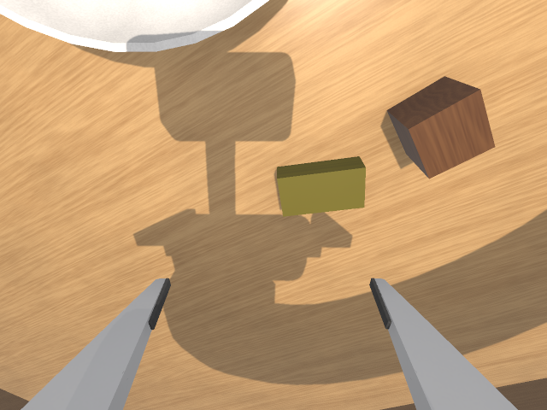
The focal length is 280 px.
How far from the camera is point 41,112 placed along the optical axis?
17.1 cm

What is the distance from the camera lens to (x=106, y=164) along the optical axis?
0.19 m

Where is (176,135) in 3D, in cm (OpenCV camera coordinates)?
(-6.1, -4.4, 17.8)

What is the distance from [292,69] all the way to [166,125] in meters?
0.08

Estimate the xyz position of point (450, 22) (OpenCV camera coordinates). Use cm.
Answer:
(9.0, -9.3, 14.3)

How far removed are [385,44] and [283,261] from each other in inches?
6.63

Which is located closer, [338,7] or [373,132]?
[338,7]

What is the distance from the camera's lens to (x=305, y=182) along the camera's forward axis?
17.7cm

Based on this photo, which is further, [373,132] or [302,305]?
[302,305]

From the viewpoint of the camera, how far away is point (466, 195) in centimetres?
20.0

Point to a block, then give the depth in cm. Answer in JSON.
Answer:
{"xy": [321, 186], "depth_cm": 17.8}

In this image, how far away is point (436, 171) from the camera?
15.2 cm

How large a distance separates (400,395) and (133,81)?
0.46 meters

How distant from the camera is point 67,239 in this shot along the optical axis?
0.23 meters

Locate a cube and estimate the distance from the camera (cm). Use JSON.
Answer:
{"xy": [443, 125], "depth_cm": 13.8}

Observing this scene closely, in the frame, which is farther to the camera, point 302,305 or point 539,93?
point 302,305

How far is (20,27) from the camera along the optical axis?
146 mm

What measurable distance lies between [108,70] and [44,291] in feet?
0.74

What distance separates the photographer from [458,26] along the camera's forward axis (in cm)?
14.4
